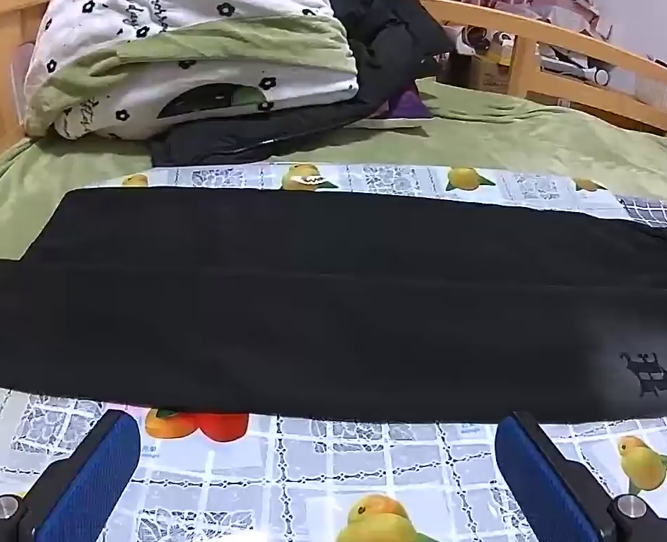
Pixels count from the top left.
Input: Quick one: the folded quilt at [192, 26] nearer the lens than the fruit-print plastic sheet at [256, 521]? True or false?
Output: False.
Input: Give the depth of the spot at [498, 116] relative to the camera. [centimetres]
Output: 93.5 centimetres.
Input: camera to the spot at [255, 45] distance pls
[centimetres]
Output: 59.0 centimetres.
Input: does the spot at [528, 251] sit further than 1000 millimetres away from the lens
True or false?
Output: False.
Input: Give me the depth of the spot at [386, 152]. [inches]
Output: 28.6 inches.
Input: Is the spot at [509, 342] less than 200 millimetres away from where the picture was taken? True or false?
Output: False.
